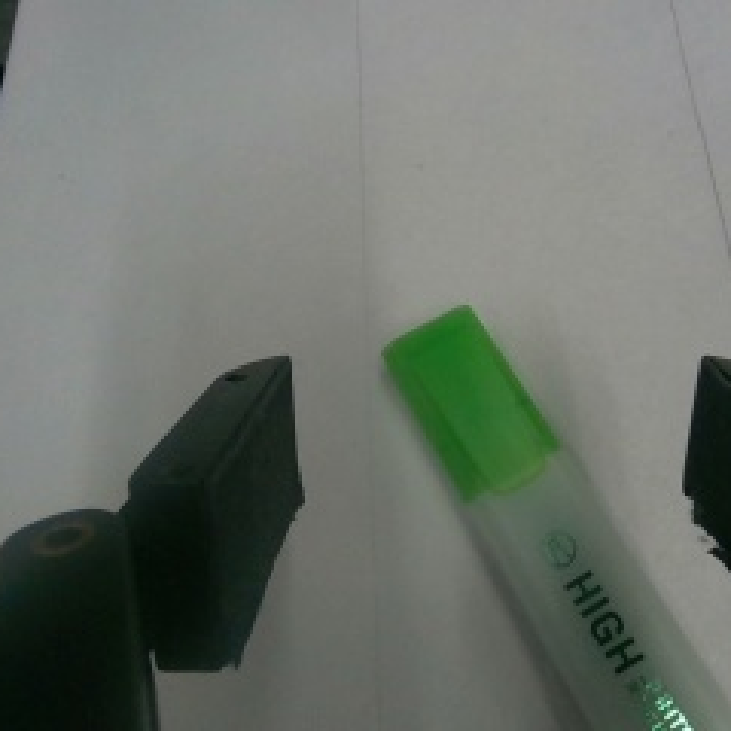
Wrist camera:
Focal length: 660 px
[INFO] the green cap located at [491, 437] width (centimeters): 2
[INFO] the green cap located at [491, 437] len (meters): 0.04
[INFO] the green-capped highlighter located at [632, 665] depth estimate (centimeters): 12
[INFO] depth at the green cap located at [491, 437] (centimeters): 14
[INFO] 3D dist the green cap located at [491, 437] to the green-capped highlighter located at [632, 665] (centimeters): 5
